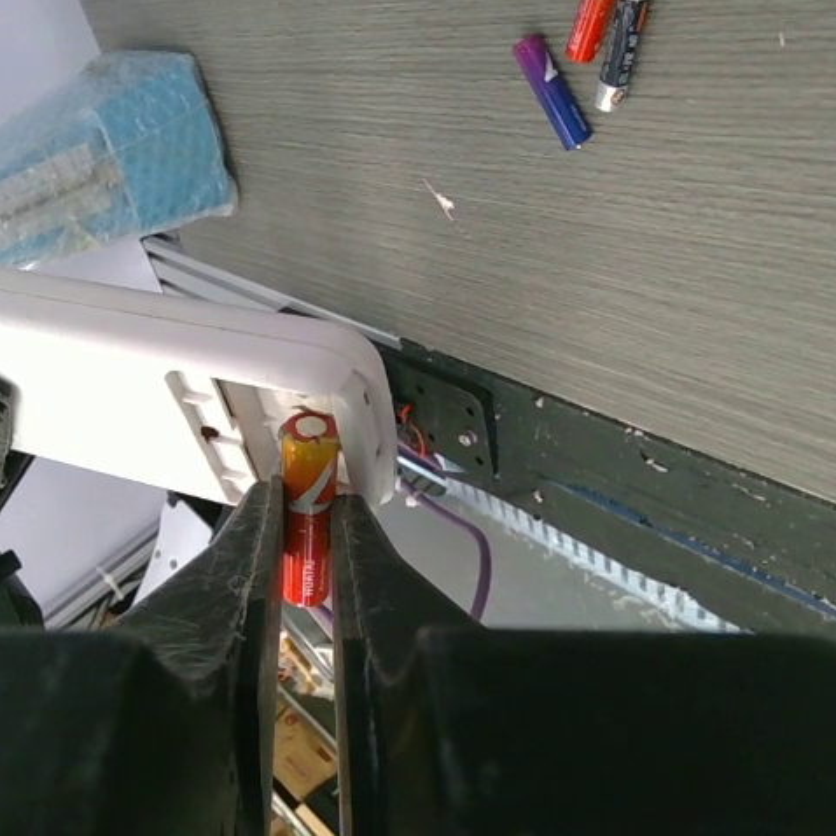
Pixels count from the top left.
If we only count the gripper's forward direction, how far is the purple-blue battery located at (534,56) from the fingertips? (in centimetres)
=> Approximately 19.2 centimetres
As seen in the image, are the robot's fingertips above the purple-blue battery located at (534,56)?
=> Nope
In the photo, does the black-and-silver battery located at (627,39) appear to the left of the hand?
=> Nope
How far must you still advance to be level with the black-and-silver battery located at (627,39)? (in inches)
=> Approximately 6.6 inches
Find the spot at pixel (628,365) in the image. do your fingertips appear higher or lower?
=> Lower
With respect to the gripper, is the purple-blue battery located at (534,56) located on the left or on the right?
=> Right
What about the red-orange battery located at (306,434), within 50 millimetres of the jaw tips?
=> Yep
